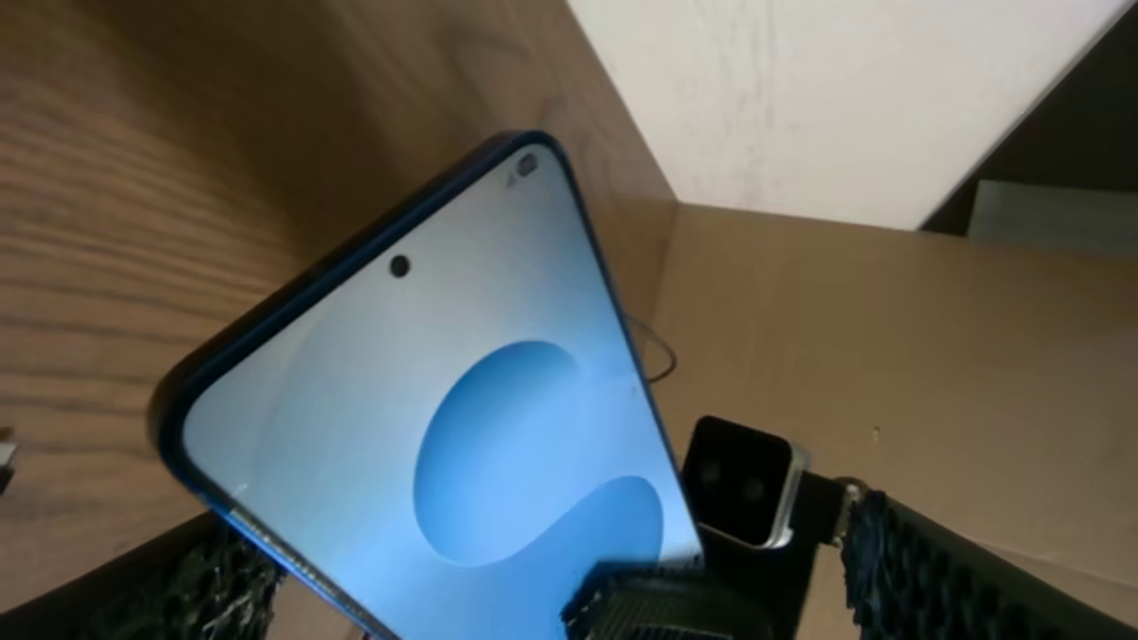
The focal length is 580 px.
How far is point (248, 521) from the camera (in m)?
0.075
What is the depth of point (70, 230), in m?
0.180
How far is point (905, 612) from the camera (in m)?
0.082
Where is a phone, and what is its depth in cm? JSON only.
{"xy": [409, 424], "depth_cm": 9.0}
